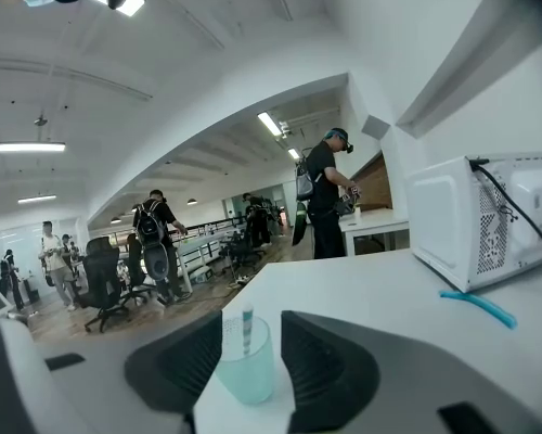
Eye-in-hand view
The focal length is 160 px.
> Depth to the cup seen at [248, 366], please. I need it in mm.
120 mm
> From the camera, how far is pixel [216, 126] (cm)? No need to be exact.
181 cm
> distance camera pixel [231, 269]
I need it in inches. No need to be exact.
105 in
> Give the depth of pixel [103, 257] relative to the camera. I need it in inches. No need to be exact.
47 in
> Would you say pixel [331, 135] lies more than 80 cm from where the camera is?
yes
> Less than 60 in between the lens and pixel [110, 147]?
no
